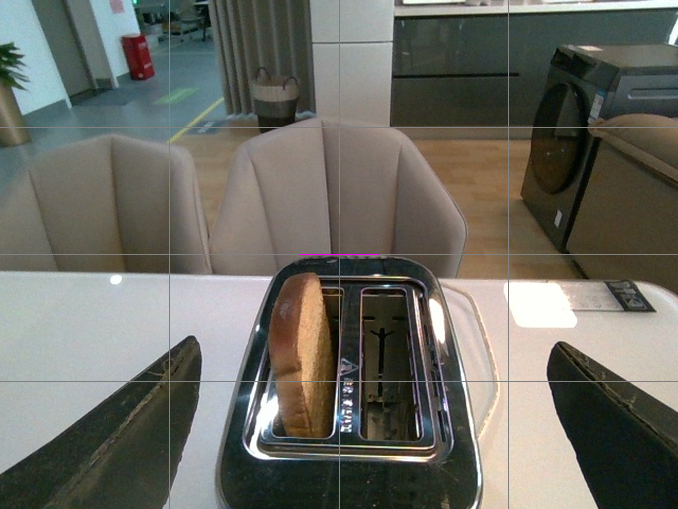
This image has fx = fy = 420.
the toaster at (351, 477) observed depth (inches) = 9
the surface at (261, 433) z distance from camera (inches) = 10
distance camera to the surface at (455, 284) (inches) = 26
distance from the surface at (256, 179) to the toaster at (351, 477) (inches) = 27
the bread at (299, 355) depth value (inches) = 10
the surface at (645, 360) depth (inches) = 21
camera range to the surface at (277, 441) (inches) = 9
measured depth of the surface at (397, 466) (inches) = 9
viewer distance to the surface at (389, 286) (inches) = 14
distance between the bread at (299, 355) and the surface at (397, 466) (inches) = 3
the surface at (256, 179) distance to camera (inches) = 32
